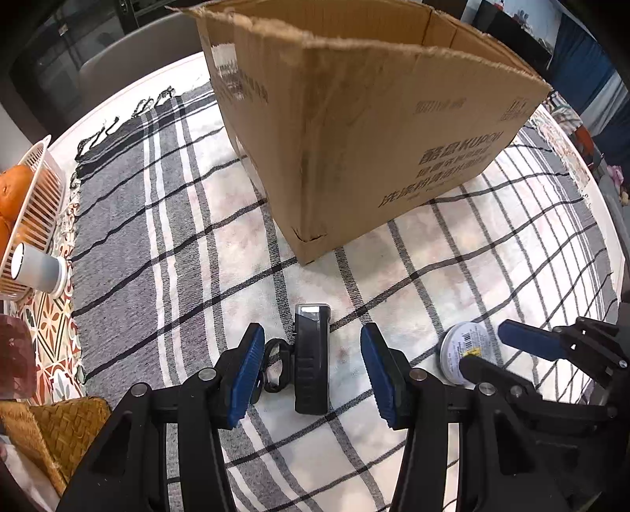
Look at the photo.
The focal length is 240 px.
From this vantage point, how far off is pixel <124, 199>? The photo places pixel <124, 199> at a depth of 19.1 cm.
Identify whichever of pixel <253, 88> and pixel <503, 364> lies farther from the camera. Between pixel <253, 88> and pixel <503, 364>, the one lying at greater depth is pixel <503, 364>.
closer one? pixel <268, 403> / pixel <345, 138> Of pixel <268, 403> and pixel <345, 138>, the shallower in depth is pixel <345, 138>.
How far is pixel <212, 359> from where the picture was taken? The z-distance from the camera to pixel <212, 359> is 15.7 cm.
